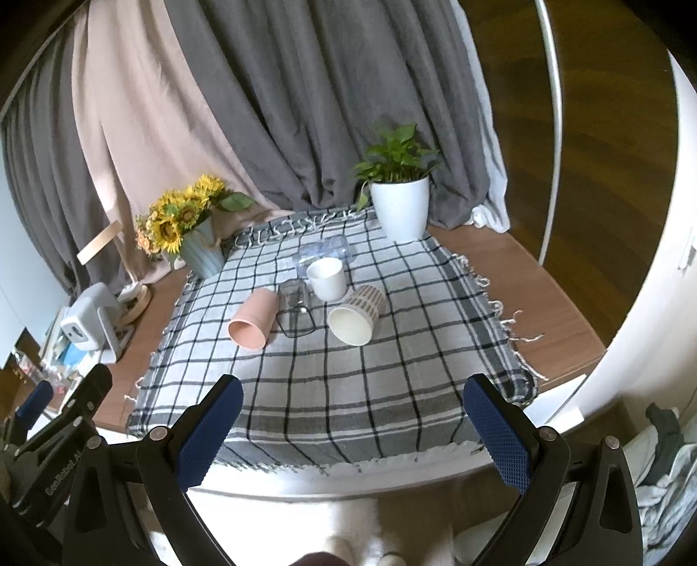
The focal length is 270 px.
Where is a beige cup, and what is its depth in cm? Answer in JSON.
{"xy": [250, 325], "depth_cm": 45.1}
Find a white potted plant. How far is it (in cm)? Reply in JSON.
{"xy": [395, 170], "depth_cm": 54.5}
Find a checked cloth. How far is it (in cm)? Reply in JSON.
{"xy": [323, 402], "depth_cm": 35.6}
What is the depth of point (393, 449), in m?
0.370
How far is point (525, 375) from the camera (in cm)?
31.1
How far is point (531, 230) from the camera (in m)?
0.487
